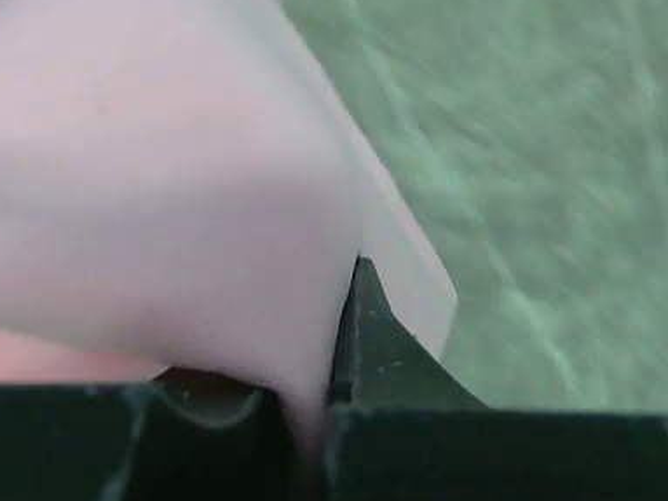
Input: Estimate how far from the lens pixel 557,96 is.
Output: Around 41.4 centimetres.
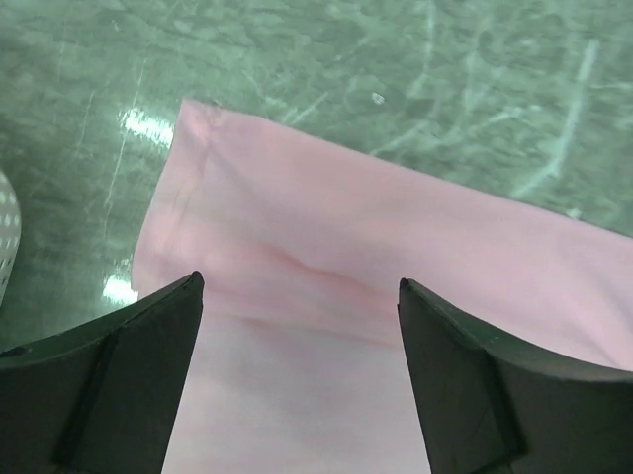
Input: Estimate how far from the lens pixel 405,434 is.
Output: Around 28.5 centimetres.
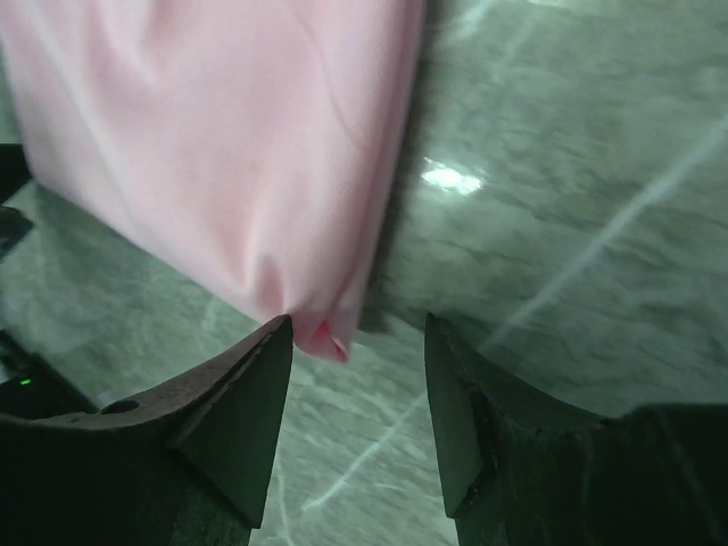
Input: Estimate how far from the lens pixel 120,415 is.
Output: Around 6.8 centimetres.
